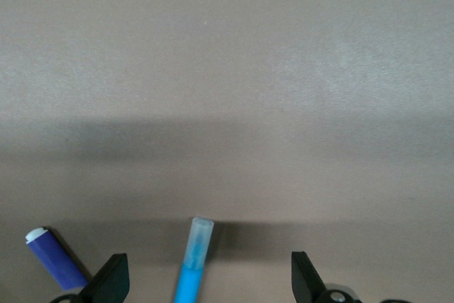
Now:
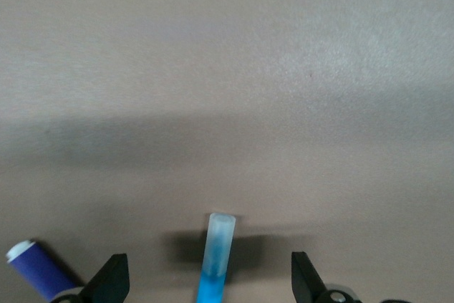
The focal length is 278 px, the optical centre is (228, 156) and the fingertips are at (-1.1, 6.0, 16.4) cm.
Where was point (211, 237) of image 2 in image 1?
[192, 237]
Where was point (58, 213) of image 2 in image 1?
[69, 206]
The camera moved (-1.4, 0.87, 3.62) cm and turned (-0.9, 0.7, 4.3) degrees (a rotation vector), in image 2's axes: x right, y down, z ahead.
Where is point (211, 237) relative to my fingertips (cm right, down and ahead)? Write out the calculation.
In image 1: (192, 237)
Lens distortion: small
With the camera's turn undone = (192, 237) rotated by (0.9, -0.7, -4.3) degrees = (195, 235)
Disparity in x = 195 - 211 = -16 px
Pixels from centre = 195 - 228 = -33 px
Depth = (focal length * move right - pixels from centre * move ahead) / disparity = (278 * (-1.4) - (-33) * 3.62) / (-16) = (-389.2 - (-119.46)) / (-16) = -269.74 / (-16) = 16.9 cm
Right of the camera = (x - centre x) * depth / focal length = (211 - 228) * 16.9 / 278 = -1.0 cm
Down from the camera = (y - centre y) * depth / focal length = (237 - 156) * 16.9 / 278 = 4.9 cm
From the fingertips = (right, down, depth) - fingertips = (-1.0, 4.9, 16.9) - (-1.1, 6.0, 16.4) = (0.1, -1.1, 0.5) cm
If I closed now, would that point be between the fingertips? maybe
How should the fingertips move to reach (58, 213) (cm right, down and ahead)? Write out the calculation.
In image 1: (69, 206)
Lens distortion: small
With the camera's turn undone = (69, 206) rotated by (0.9, -0.7, -4.3) degrees = (69, 214)
Disparity in x = 69 - 58 = 11 px
Pixels from centre = 69 - 228 = -159 px
Depth = (focal length * move right - pixels from centre * move ahead) / disparity = (278 * (-1.4) - (-159) * 3.62) / 11 = (-389.2 - (-575.58)) / 11 = 186.38 / 11 = 16.9 cm
Right of the camera = (x - centre x) * depth / focal length = (58 - 228) * 16.9 / 278 = -10.3 cm
Down from the camera = (y - centre y) * depth / focal length = (213 - 156) * 16.9 / 278 = 3.5 cm
From the fingertips = (right, down, depth) - fingertips = (-10.3, 3.5, 16.9) - (-1.1, 6.0, 16.4) = (-9.2, -2.5, 0.5) cm
If I closed now, would that point be between the fingertips? no
